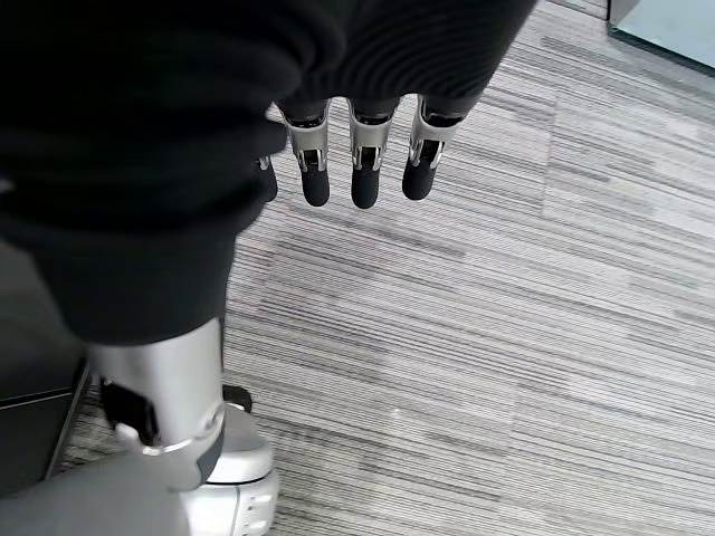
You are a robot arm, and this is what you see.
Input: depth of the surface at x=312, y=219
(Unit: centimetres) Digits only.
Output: 62.0
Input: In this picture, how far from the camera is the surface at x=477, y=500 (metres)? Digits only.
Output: 0.547
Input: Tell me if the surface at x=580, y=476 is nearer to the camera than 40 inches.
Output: Yes.
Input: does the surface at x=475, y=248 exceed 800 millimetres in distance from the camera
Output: No.
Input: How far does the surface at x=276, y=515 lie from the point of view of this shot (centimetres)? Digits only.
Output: 52.6
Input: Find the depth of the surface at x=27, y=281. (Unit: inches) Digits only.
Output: 9.6
